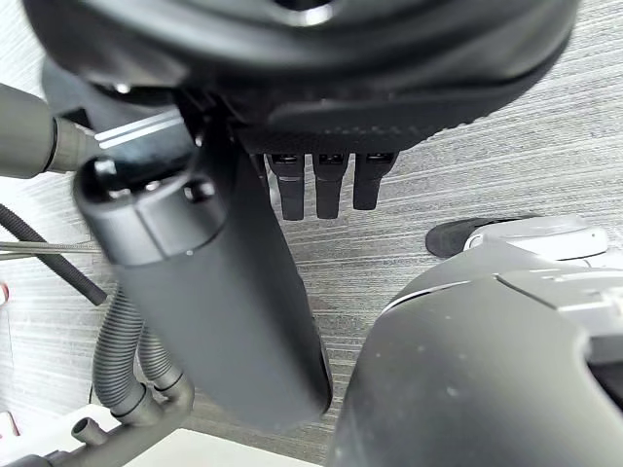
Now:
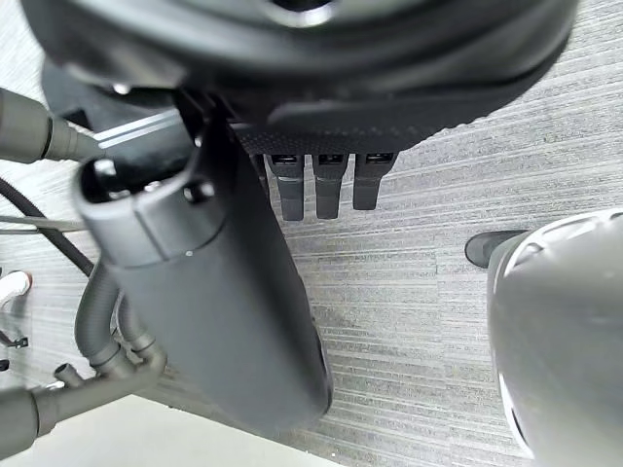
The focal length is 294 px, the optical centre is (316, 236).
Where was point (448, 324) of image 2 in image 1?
hidden
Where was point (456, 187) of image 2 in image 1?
[491, 186]
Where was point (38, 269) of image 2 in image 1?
[14, 280]
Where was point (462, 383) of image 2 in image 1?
hidden
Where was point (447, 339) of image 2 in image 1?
hidden
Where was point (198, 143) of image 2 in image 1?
on the gripper
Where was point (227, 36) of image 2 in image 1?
on the gripper
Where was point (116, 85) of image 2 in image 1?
on the gripper
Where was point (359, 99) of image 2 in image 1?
on the gripper
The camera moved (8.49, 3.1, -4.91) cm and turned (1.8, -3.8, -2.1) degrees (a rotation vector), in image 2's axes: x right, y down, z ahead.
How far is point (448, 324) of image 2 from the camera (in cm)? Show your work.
In image 1: hidden, so can't triangulate
Depth ≈ 56.6 cm
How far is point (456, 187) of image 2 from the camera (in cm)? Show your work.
In image 1: (491, 186)
Lens distortion: small
Corrected for the turn = (491, 186) rotated by (-1.8, 3.8, 2.1) degrees = (519, 201)
Shift in x = 519 − 456 = 63 px
Pixels from centre = 519 − 316 = 203 px
Depth = (focal length × move right − pixels from centre × move ahead) / shift = (294 × 8.49 − 203 × (-4.91)) / 63 = (2496.06 − (-996.73)) / 63 = 3492.79 / 63 = 55.4 cm
